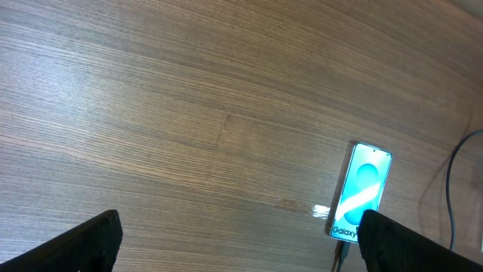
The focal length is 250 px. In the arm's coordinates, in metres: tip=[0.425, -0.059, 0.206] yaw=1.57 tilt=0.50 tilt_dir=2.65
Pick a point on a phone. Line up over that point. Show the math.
Phone: pixel (370, 162)
Spot straight below the gripper: (197, 159)
Error right in the image ~ 0.256 m
Error up in the image ~ -0.007 m
Image right, in the arm's axes = (cos(yaw), sin(yaw)) = (cos(1.57), sin(1.57)) = (0.001, 1.000)
Image up, in the arm's axes = (-sin(yaw), cos(yaw)) = (-1.000, 0.001)
Move = error right * image right + error up * image up = 0.256 * (0.001, 1.000) + (-0.007) * (-1.000, 0.001) = (0.007, 0.256) m
Target = tip + move = (0.425, -0.059) + (0.007, 0.256) = (0.432, 0.197) m
Distance to move = sqrt(0.007**2 + 0.256**2) = 0.256 m
Lined up to begin with (within 0.02 m)? 0.256 >= 0.02, so no
